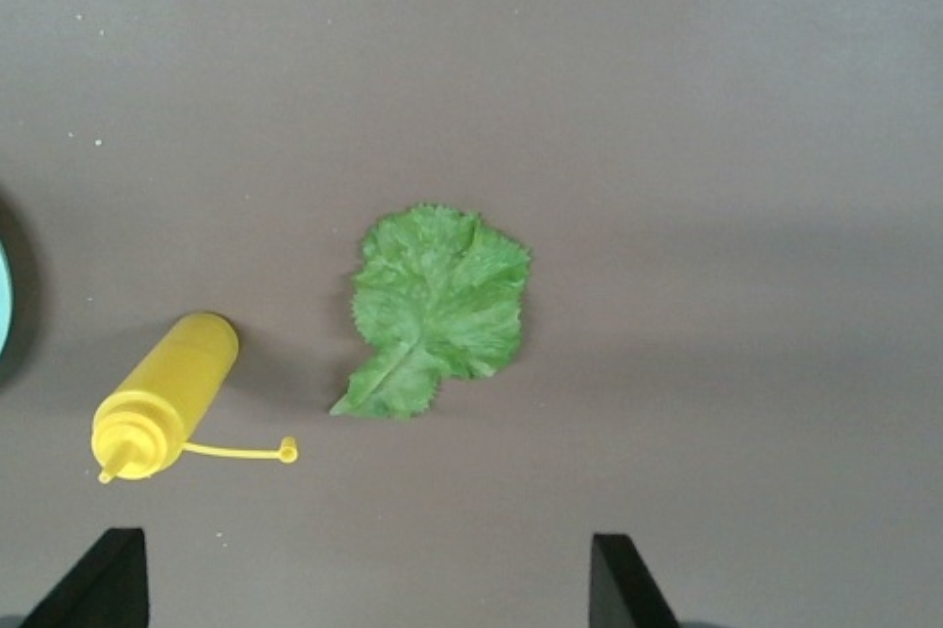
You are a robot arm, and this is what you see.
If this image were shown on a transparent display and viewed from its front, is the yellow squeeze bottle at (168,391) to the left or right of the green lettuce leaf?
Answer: Left
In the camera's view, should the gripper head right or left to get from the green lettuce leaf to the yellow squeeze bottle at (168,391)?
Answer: Left
